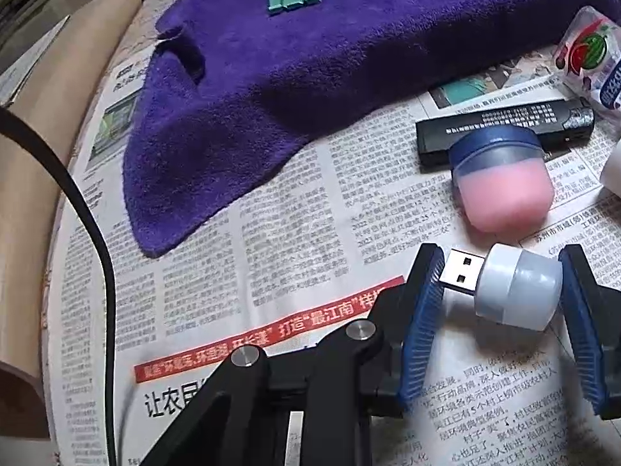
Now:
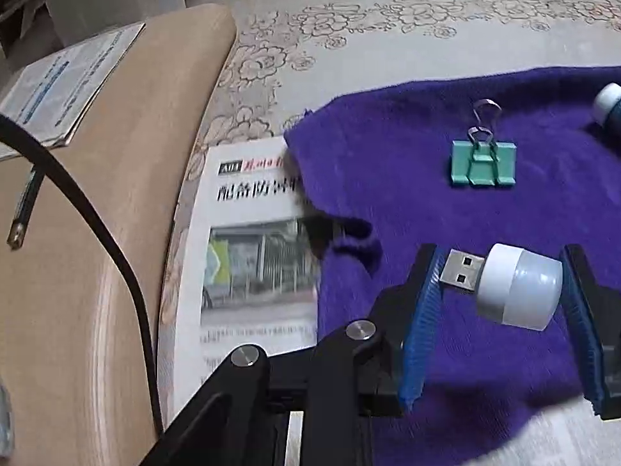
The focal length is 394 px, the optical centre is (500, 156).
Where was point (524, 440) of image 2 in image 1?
[287, 172]
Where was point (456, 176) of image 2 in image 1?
[272, 6]
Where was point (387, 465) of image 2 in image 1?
[166, 208]
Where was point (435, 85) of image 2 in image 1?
out of view
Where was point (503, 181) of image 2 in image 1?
out of view
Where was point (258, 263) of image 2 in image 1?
[130, 112]
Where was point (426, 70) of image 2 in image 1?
out of view
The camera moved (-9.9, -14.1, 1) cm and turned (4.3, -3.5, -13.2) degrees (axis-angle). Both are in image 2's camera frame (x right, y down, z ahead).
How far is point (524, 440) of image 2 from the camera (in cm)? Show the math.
Same point in image 1: (287, 172)
Lens distortion: too large to triangulate
Estimated depth ≈ 15.6 cm
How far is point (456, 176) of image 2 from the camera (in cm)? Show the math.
Same point in image 1: (272, 6)
Lens distortion: too large to triangulate
Estimated depth ≈ 25.3 cm
